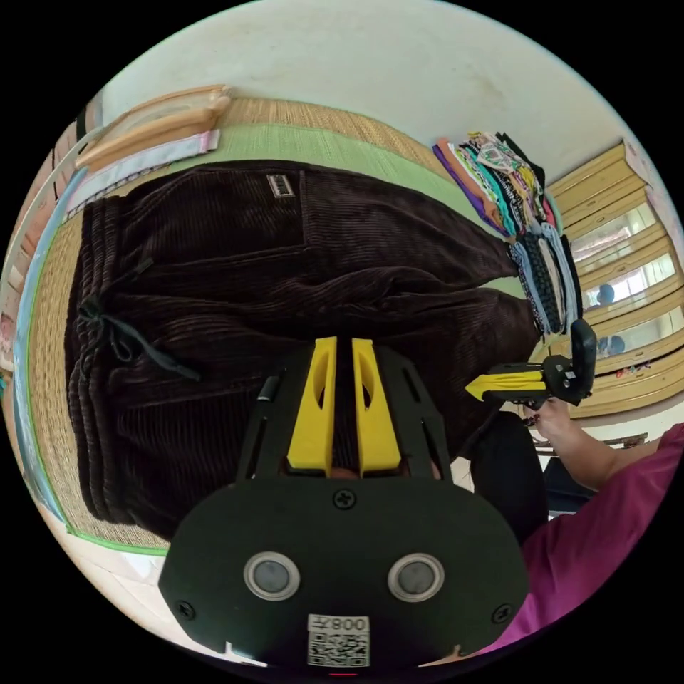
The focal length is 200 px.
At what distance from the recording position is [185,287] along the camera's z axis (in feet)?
0.476

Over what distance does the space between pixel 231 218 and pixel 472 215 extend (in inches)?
31.12

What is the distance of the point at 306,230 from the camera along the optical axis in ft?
0.698

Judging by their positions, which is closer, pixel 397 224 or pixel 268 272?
pixel 268 272

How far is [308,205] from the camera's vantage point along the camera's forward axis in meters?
0.223

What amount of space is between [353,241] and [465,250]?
1.045 ft

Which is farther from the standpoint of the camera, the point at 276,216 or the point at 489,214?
the point at 489,214

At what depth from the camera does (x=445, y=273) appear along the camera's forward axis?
0.317 meters

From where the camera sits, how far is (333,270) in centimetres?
21.9

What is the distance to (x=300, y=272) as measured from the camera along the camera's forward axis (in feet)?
0.656

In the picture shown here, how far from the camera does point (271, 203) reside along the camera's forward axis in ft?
0.641

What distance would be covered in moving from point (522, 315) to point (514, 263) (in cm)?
33.4

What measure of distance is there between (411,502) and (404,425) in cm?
3.2

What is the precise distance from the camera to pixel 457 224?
0.415m

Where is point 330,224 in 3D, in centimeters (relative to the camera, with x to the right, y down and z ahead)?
(-1.7, -16.1, 23.2)

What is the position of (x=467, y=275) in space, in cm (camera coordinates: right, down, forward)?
(25.3, -15.0, 35.1)

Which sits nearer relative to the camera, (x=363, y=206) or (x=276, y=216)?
(x=276, y=216)

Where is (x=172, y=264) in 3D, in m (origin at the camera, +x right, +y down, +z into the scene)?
(-0.160, -0.078, 0.136)

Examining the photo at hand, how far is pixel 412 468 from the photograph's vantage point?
0.059 meters

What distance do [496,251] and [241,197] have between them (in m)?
0.765

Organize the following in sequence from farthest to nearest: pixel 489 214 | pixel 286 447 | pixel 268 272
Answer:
pixel 489 214 → pixel 268 272 → pixel 286 447

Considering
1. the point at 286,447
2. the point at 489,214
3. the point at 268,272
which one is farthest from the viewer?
the point at 489,214

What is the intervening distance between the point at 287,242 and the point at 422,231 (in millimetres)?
265
